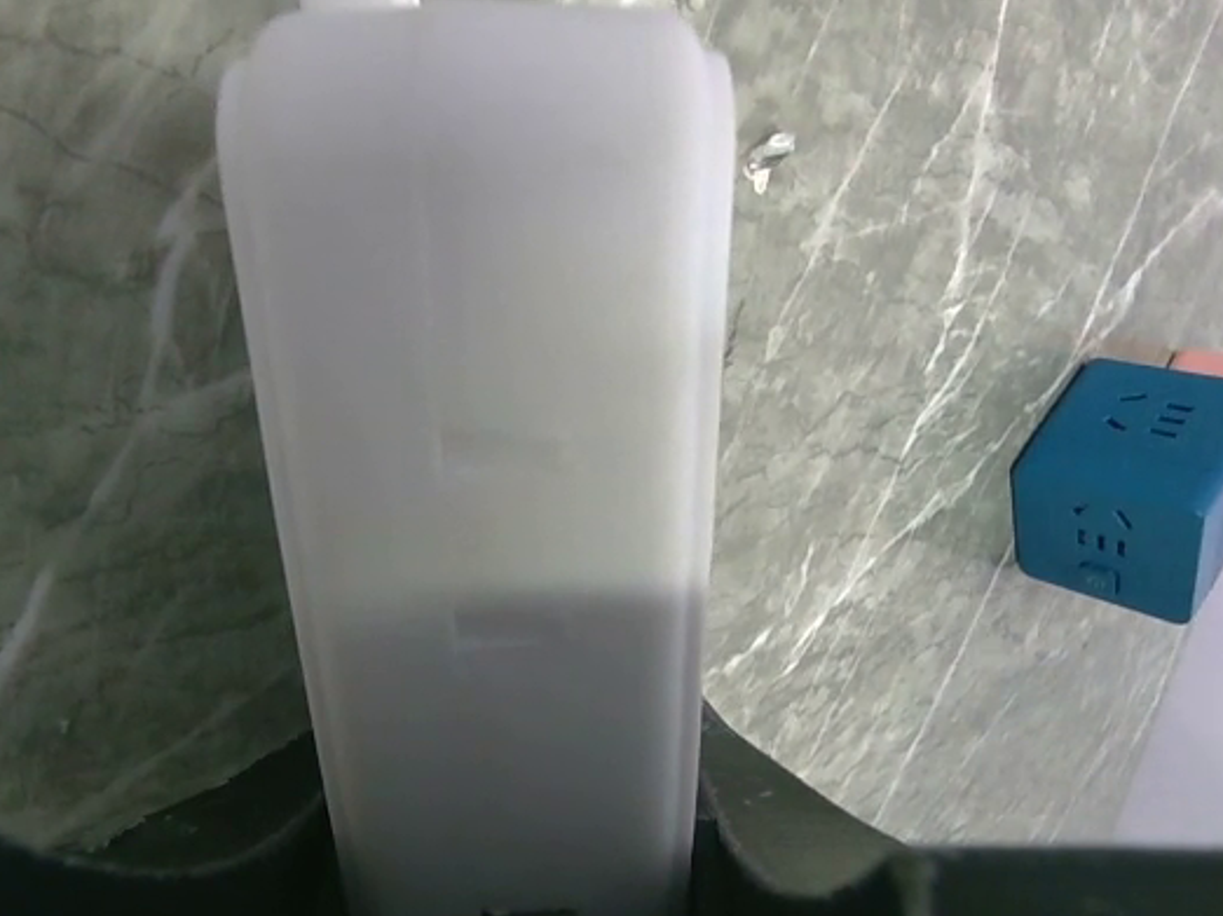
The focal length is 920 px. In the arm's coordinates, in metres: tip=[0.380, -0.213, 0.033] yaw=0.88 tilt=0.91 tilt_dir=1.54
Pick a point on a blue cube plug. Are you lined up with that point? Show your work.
Blue cube plug: pixel (1137, 481)
Spot straight below the gripper: (475, 630)
Error right in the picture: about 0.225 m
Error up in the picture: about -0.009 m, ignoring height (the point only appears above the landing spot because of the viewpoint)
Picture right, in the arm's axes = (cos(yaw), sin(yaw)) = (cos(0.88), sin(0.88)) = (0.637, 0.771)
Picture up, in the arm's axes = (-sin(yaw), cos(yaw)) = (-0.771, 0.637)
Move = error right * picture right + error up * picture up = 0.225 * (0.637, 0.771) + (-0.009) * (-0.771, 0.637) = (0.150, 0.168) m
Goal = tip + move = (0.380, -0.213) + (0.150, 0.168) = (0.530, -0.045) m
Distance to move = sqrt(0.150^2 + 0.168^2) = 0.225 m
Lined up (within 0.02 m)? 0.225 >= 0.02, so no
